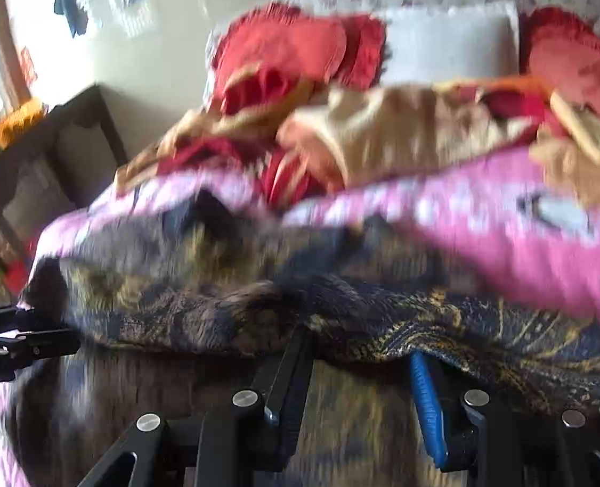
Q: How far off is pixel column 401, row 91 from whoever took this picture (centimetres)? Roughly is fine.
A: ~25 centimetres.
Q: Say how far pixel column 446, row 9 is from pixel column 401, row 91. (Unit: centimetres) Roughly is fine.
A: ~47 centimetres.
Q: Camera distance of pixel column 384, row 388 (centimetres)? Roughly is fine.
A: ~11 centimetres.
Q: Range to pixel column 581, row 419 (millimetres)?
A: ~49 millimetres.
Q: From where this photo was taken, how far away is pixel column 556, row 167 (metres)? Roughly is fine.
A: ~0.19 metres.
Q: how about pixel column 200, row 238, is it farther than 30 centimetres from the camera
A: No.
